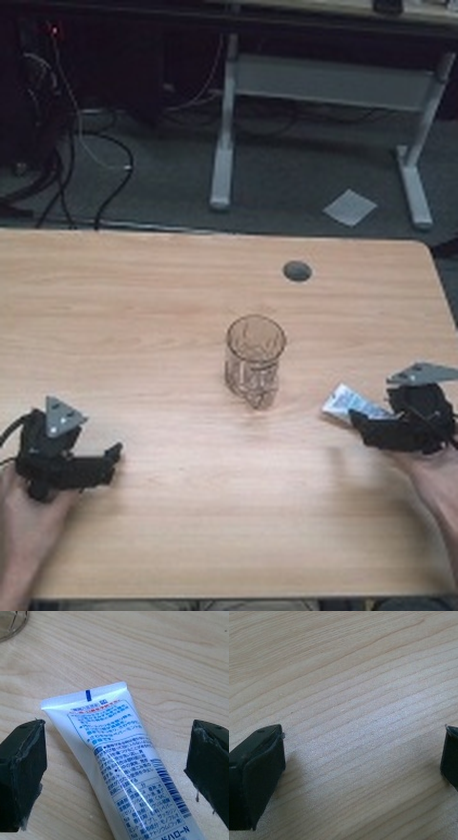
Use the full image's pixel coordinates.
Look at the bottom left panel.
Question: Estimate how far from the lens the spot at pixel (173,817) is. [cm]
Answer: That's 10.8 cm.

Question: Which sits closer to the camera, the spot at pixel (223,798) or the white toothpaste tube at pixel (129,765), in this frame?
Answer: Looks like the spot at pixel (223,798).

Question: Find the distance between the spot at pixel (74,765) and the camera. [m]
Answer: It's about 0.149 m away.

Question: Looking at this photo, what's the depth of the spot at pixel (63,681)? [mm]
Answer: Looks like 175 mm.

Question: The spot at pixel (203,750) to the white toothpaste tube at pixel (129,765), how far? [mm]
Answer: About 40 mm, straight-line.

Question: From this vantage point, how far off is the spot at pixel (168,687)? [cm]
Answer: It's 18.3 cm away.

